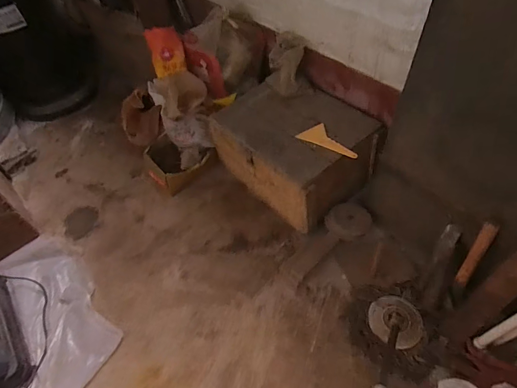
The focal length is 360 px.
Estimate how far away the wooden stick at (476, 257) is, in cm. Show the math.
Endpoints: (493, 223), (459, 284)
Physical size ≈ 18.7 cm
Size in the image = √((493 − 459)² + (284 − 223)²) = 70 px
Depth = focal length × physical size ÷ size in the image = 360 × 18.7 ÷ 70 = 96.2 cm
